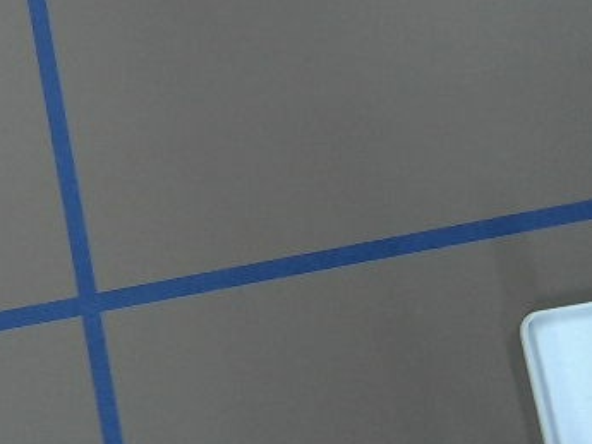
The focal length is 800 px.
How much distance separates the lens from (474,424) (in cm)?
42.7

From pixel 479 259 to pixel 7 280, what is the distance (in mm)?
250

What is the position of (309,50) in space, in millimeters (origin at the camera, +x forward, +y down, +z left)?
(433, -94, -8)

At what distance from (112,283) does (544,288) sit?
0.227 metres

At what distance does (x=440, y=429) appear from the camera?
42.6cm

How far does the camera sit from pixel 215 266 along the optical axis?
1.393 feet

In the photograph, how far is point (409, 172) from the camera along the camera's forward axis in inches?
17.00

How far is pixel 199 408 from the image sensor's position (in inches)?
16.57

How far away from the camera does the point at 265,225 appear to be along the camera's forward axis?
42.7 centimetres

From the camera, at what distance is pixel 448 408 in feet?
1.400

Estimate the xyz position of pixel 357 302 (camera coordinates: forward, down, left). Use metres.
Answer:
(0.427, 0.042, -0.032)

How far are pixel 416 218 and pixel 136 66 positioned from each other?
17.2 cm

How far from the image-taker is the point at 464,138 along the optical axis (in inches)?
17.10

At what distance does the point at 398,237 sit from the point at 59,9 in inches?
8.81

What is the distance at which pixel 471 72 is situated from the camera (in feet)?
1.431

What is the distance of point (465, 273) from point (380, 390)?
0.075 metres

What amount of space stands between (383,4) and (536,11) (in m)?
0.083

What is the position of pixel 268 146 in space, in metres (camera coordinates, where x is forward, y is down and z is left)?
(0.429, -0.041, 0.015)
